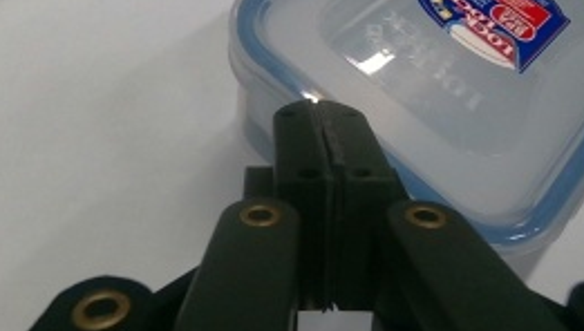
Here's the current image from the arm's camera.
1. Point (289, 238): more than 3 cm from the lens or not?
yep
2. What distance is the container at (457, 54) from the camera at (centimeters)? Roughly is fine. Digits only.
13
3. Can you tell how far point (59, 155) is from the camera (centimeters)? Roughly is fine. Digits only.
15
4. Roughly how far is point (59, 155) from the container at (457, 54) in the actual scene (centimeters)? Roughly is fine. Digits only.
12
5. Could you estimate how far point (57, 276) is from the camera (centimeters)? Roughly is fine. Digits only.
13
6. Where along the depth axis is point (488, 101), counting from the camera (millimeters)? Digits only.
126
